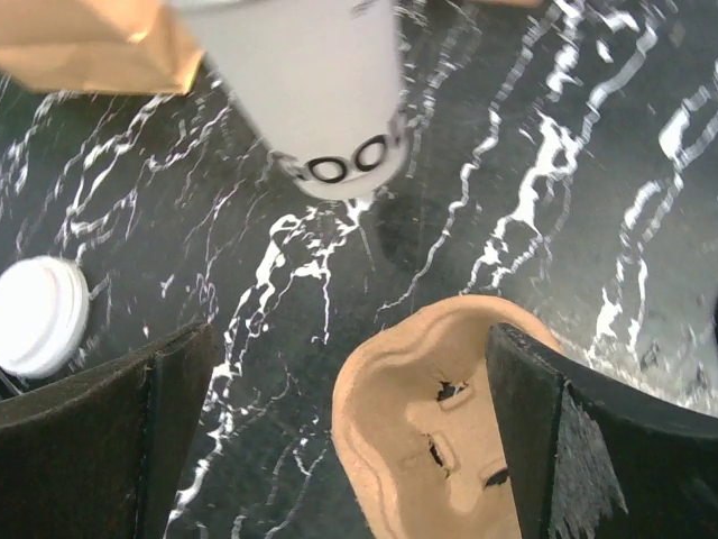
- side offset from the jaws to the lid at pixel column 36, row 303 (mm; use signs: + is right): -239
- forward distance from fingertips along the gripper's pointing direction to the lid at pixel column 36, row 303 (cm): 13
